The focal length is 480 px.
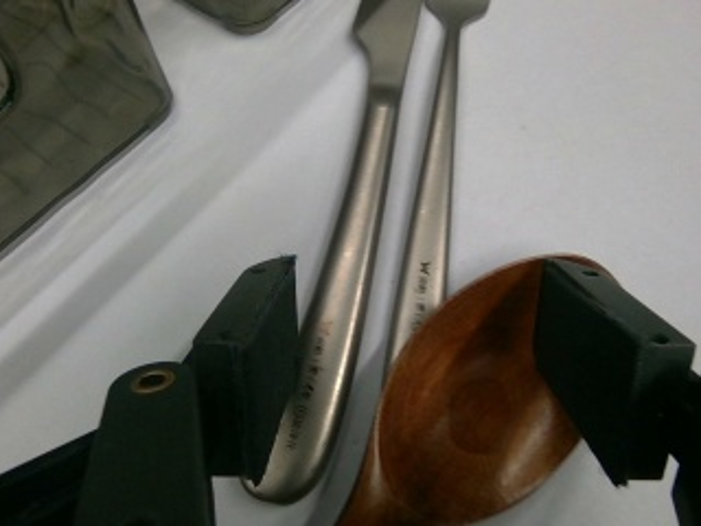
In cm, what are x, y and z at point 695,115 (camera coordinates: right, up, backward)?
(11.3, 4.8, -14.8)

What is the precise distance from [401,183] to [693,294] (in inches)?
3.35

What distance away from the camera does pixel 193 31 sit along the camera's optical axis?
162mm

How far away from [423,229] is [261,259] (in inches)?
1.74

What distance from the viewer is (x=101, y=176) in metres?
0.138

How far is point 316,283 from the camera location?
0.406ft

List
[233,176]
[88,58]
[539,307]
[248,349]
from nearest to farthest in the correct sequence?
[248,349]
[539,307]
[88,58]
[233,176]

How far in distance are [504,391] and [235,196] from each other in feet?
0.288

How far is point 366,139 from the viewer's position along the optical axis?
5.45 inches

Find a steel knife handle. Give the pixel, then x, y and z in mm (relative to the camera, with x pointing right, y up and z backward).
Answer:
(351, 253), at (0, 3, -125)

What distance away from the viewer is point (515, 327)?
9.8cm

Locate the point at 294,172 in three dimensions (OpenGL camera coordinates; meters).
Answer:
(-0.016, 0.026, -0.139)

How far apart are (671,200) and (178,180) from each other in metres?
0.144

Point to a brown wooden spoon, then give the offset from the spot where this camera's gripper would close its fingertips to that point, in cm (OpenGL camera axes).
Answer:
[461, 417], offset (0.6, -2.3, 2.1)

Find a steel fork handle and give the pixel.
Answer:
(434, 220)

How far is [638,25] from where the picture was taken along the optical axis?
16.5 cm

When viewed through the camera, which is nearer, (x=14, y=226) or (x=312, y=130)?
(x=14, y=226)

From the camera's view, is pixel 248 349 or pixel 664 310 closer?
pixel 248 349

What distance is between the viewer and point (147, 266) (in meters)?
0.127

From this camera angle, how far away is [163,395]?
0.210ft
